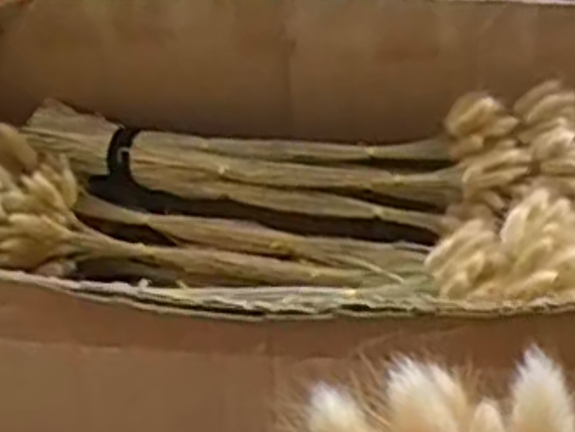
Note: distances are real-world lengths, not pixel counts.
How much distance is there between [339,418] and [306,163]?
0.693 m

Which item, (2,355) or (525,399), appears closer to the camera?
(525,399)

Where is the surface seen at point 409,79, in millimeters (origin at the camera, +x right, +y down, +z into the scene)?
(122, -136, 1010)

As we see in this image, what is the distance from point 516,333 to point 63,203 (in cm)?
46.2

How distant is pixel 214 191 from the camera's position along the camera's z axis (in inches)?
38.50

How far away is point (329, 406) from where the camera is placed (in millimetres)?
282

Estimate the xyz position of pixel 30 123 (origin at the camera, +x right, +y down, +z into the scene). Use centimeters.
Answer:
(-25.7, -9.3, 102.7)

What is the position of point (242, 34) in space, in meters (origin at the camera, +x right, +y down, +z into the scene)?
(-0.044, -0.175, 0.981)

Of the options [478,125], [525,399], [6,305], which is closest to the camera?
[525,399]

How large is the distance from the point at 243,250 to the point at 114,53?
0.235 meters

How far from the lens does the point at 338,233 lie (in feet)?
3.078

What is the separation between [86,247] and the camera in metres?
0.937

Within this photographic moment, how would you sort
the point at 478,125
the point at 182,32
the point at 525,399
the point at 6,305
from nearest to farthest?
1. the point at 525,399
2. the point at 6,305
3. the point at 478,125
4. the point at 182,32

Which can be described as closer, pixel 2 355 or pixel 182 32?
pixel 2 355

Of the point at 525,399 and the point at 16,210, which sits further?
the point at 16,210

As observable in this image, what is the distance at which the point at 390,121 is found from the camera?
103.8 centimetres

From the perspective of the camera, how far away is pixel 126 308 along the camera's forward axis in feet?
1.989

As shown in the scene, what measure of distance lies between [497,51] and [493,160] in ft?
0.561

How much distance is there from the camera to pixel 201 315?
59.9cm

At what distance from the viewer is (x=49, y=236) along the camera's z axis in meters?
0.919

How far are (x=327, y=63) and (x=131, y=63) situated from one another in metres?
0.192

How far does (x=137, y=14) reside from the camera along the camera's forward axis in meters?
0.976

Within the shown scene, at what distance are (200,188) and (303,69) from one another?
159 millimetres
